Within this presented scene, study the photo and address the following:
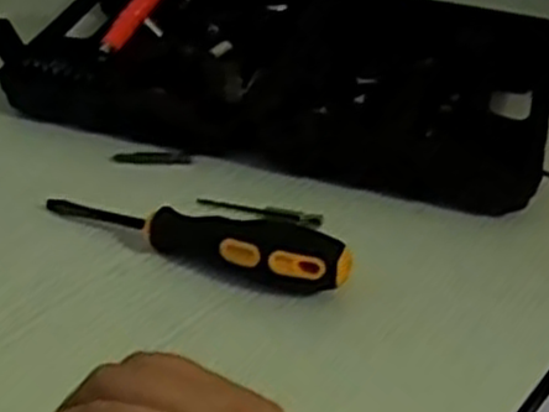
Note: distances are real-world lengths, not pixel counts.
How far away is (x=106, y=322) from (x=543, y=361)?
217 millimetres

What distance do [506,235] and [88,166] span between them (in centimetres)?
24.4

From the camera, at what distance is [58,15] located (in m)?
0.681

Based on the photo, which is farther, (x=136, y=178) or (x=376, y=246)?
(x=136, y=178)

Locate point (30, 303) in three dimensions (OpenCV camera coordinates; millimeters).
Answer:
(-122, 49, 446)

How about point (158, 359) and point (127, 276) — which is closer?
point (158, 359)

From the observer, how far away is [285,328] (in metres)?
0.446

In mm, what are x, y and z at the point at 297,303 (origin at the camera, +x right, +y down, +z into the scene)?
(11, 49, 452)

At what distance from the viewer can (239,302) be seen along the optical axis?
45.4cm

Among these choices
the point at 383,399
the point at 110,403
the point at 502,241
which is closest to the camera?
the point at 110,403

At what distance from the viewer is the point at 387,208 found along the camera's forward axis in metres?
0.510

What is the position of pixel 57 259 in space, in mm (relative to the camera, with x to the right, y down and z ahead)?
(-115, 28, 474)

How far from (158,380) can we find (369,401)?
0.609 feet

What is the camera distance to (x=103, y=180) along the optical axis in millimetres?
526

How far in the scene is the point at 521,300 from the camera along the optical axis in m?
0.471

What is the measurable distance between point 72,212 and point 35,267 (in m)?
0.043

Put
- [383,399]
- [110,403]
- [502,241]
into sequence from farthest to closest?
[502,241], [383,399], [110,403]

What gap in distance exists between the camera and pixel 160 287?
0.462 meters

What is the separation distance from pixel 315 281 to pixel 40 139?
21.0 centimetres

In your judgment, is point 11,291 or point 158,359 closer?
point 158,359

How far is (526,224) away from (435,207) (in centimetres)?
5.0

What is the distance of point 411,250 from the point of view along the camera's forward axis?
0.478 metres

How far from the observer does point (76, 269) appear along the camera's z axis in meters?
0.470
